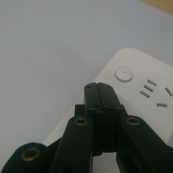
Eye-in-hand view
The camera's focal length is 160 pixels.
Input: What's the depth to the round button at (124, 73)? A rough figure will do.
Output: about 13 centimetres
